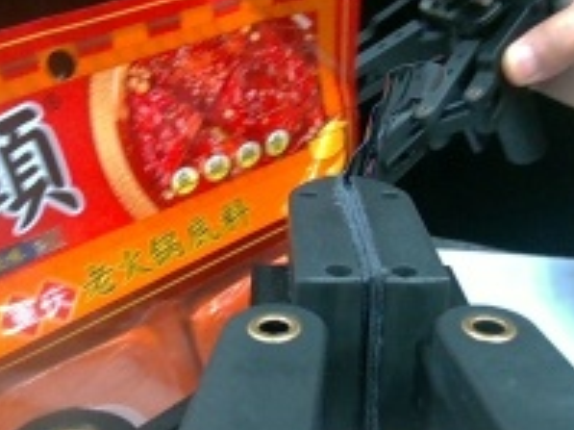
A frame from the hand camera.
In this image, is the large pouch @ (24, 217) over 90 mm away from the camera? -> yes
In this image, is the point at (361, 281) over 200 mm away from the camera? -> no
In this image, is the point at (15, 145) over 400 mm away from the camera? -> no
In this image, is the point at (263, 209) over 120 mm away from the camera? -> yes
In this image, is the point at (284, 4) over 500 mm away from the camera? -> no
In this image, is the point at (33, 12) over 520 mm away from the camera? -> yes
